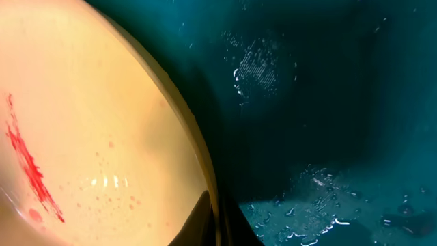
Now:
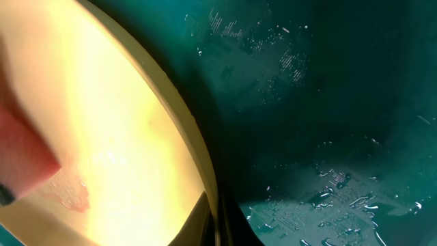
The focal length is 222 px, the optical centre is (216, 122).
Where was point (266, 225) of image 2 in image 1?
out of view
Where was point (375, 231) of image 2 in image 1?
out of view
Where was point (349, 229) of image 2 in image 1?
out of view
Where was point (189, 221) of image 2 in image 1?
on the gripper
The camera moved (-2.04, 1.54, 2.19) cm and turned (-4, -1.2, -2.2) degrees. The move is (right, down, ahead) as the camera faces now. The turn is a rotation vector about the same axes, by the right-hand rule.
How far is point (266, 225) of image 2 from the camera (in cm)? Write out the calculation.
Same point in image 1: out of view, so can't triangulate
Depth by eye ≈ 9.9 cm
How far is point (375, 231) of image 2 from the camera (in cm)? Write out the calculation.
Same point in image 1: out of view, so can't triangulate
Depth by eye ≈ 8.2 cm
